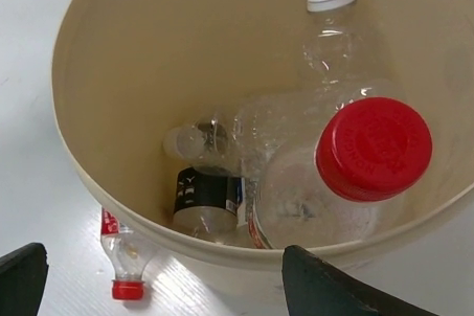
which direction should the gripper slide sideways so it gets farther from the black-labelled bottle at x=203, y=199?
Answer: left
In the displayed image, does the black-labelled bottle at x=203, y=199 lie down or up relative to the red-capped bottle at x=374, y=149?
Answer: down
The white-capped bottle at x=332, y=16 stays put; to reach it, must the red-capped bottle at x=374, y=149 move farther from the camera or closer to it?
Answer: farther
Quick one: in the image, is the black-labelled bottle at x=203, y=199 right of the white-capped bottle at x=332, y=16 or left of it?
Answer: left
right or left: to end up in the horizontal centre of the frame, which way does the red-capped bottle at x=374, y=149 move?
Answer: left
in the picture, is the white-capped bottle at x=332, y=16 down or up relative to the black-labelled bottle at x=203, y=199?
Answer: up
